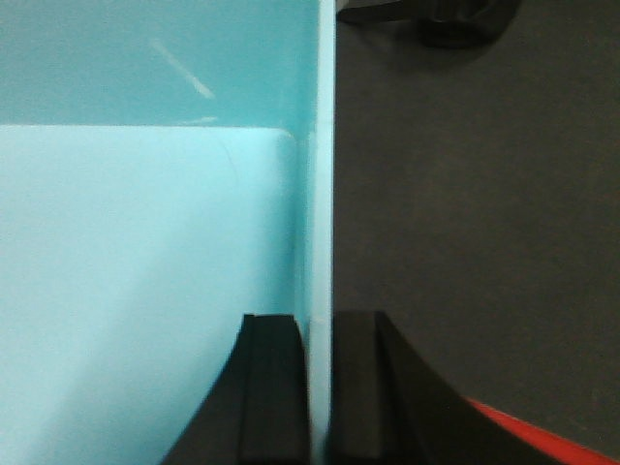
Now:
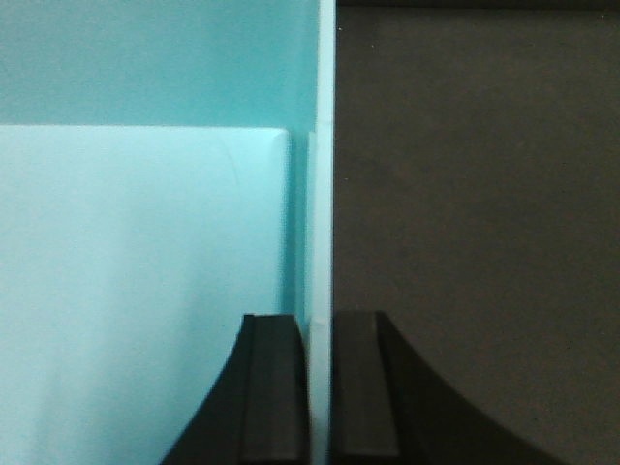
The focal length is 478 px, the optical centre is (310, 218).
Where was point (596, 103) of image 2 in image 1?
[609, 90]
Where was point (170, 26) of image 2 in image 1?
out of view
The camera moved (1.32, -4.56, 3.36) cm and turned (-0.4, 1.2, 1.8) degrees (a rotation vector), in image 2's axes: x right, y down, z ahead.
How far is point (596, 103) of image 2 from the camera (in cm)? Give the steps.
Match in image 1: (609, 90)
Lens distortion: small
With the camera's turn undone = (609, 90) rotated by (0.4, -1.2, -1.8) degrees = (592, 79)
Disparity in y = 79 - 103 = -24 px
Pixels from centre = 79 - 218 = -139 px
Depth = (focal length * move down - pixels from centre * move ahead) / disparity = (478 * (-4.56) - (-139) * 3.36) / (-24) = (-2179.68 - (-467.04)) / (-24) = -1712.64 / (-24) = 71.4 cm
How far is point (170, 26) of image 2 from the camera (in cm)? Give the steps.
Match in image 1: out of view, so can't triangulate
Depth ~ 22.1 cm
